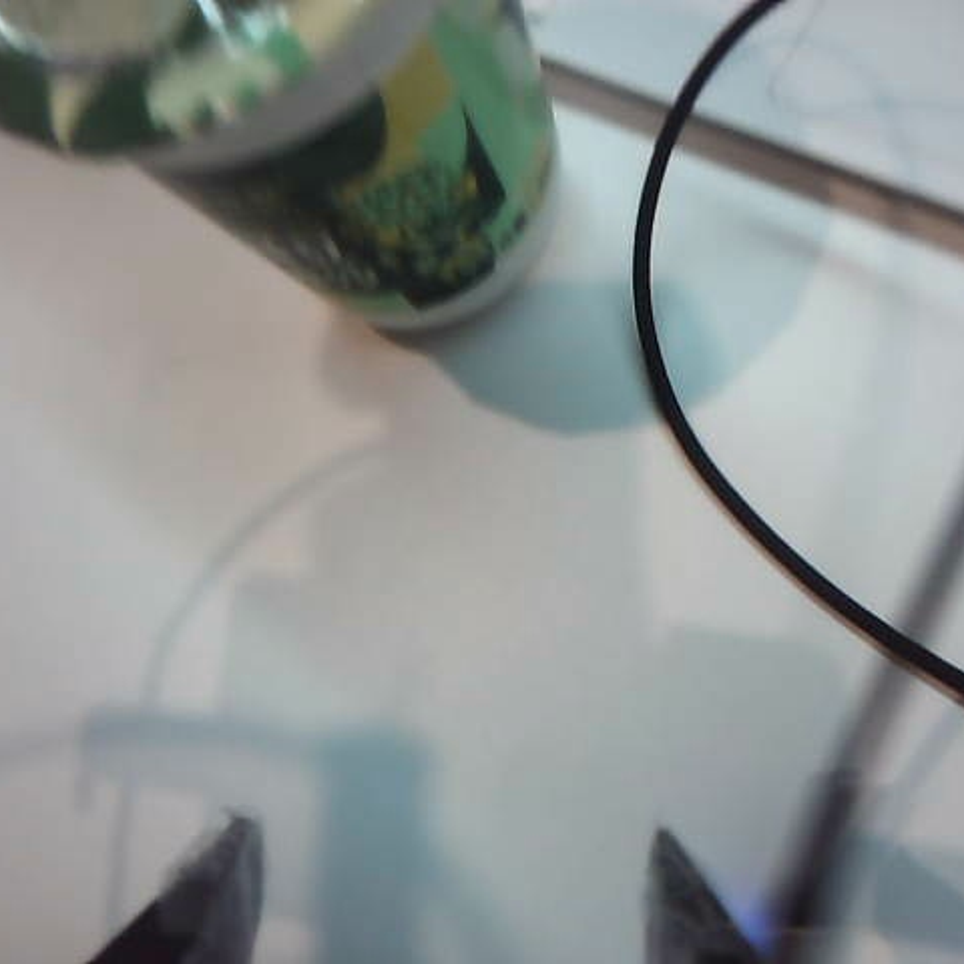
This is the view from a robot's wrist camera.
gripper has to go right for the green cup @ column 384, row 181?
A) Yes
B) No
B) No
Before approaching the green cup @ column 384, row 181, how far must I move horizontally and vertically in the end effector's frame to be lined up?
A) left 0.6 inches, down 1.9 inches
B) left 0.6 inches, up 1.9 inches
B) left 0.6 inches, up 1.9 inches
